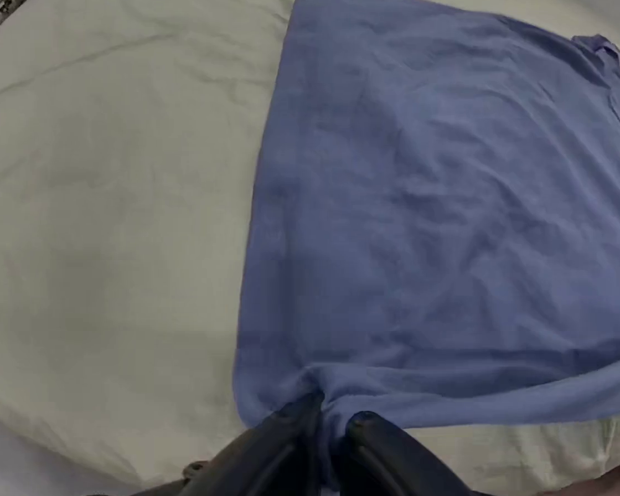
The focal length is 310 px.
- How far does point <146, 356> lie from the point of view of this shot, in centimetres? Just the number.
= 15.4
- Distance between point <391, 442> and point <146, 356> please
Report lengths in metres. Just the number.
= 0.141
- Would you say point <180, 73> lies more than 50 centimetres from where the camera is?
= No
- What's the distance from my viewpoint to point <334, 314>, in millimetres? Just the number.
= 161
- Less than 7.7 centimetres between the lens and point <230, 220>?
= No
